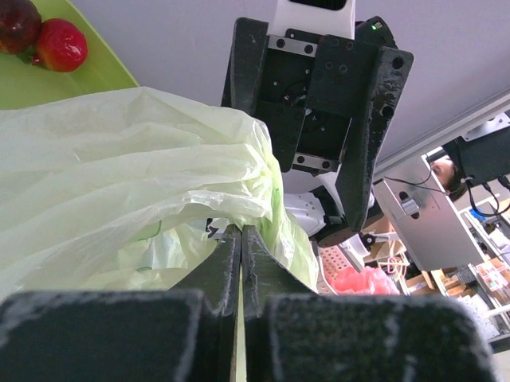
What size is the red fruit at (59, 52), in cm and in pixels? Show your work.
Actual size: about 7.4 cm
Endpoints: (54, 71), (69, 23)
Apparent size = sqrt((69 - 54)^2 + (71 - 23)^2) = 50 px
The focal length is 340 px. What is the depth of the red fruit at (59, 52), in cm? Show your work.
Depth = focal length * actual size / apparent size = 340 * 7.4 / 50 = 50.3 cm
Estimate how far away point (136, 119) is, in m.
0.197
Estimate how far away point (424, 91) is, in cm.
64.9
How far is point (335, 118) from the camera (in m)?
0.248
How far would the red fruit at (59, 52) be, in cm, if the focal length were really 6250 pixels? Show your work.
Depth = focal length * actual size / apparent size = 6250 * 7.4 / 50 = 925.0 cm
